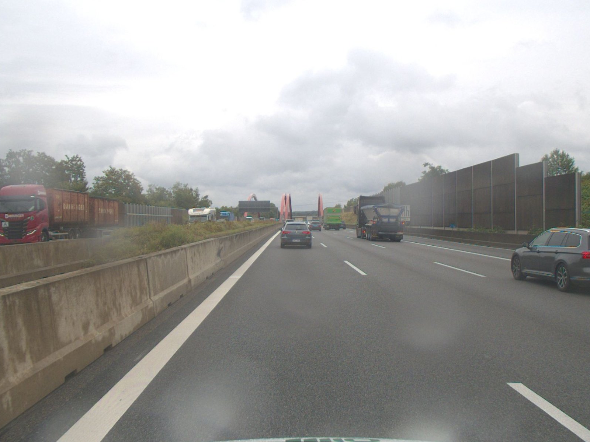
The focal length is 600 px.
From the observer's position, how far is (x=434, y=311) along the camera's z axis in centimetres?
1030

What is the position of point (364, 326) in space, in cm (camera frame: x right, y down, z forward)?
(102, 148, 875)

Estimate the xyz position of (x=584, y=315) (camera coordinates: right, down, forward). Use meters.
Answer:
(4.88, 1.53, 10.01)

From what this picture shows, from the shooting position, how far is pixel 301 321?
9127mm

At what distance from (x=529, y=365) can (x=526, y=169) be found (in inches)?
1441

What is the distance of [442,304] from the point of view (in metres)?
11.1

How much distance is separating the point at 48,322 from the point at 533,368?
4.86 meters

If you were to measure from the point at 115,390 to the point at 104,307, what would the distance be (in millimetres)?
1688

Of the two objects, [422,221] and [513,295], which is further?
[422,221]

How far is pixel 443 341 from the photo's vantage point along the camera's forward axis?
25.4 ft

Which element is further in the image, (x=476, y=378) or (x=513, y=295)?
(x=513, y=295)

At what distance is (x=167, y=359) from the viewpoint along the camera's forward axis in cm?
656

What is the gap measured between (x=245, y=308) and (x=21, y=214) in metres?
32.0

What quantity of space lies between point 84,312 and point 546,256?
12151mm

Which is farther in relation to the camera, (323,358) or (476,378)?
(323,358)

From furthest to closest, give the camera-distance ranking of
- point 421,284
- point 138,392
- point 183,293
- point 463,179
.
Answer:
1. point 463,179
2. point 421,284
3. point 183,293
4. point 138,392

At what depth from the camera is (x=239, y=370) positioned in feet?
20.4

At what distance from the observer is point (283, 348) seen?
7170mm

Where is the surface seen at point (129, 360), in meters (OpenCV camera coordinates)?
(-1.81, 1.46, 6.54)

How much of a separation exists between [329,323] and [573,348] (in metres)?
3.35

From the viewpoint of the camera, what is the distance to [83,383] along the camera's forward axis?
5599 mm

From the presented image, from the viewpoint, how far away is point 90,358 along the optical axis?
6084 mm

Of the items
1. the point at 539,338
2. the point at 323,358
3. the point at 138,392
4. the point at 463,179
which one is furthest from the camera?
the point at 463,179
